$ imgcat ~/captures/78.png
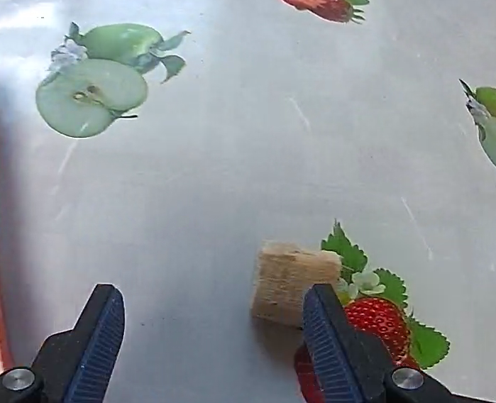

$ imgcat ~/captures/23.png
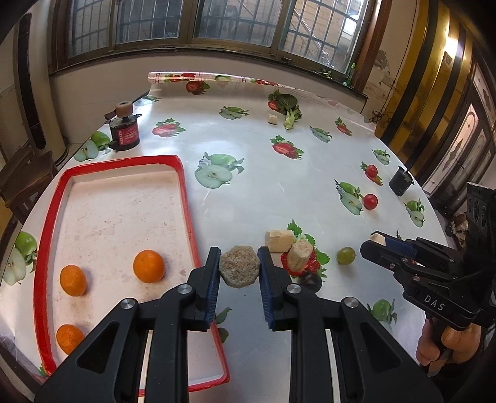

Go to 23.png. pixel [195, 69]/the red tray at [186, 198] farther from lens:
pixel [195, 69]
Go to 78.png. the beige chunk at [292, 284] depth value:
15.7 cm
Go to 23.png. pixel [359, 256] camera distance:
25.1 cm
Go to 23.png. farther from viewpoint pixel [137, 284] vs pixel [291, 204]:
pixel [291, 204]
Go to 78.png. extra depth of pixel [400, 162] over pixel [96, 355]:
14.1 cm
